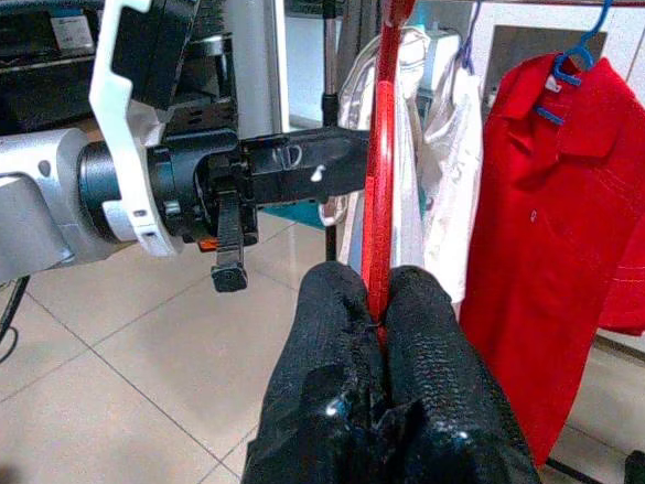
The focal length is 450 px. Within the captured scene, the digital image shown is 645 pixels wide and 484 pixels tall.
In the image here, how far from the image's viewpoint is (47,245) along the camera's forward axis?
18.8 centimetres

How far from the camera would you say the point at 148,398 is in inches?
41.66

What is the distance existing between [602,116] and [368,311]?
521 millimetres

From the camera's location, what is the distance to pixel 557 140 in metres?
0.556

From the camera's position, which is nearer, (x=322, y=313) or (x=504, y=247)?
(x=322, y=313)

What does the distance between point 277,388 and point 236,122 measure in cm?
15.6

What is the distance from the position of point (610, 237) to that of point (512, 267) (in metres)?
0.177

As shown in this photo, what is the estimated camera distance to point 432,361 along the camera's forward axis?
0.213ft

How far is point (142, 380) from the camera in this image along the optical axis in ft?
3.595

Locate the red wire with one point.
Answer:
(388,113)

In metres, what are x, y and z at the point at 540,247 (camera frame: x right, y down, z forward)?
(0.295, 0.008, 0.594)

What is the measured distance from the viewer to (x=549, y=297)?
0.585 meters

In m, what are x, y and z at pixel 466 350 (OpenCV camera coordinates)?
(0.022, 0.017, 0.069)

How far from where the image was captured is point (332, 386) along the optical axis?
0.061 m

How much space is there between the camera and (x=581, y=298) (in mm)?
531

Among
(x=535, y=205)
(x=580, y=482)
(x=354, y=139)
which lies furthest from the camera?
(x=580, y=482)
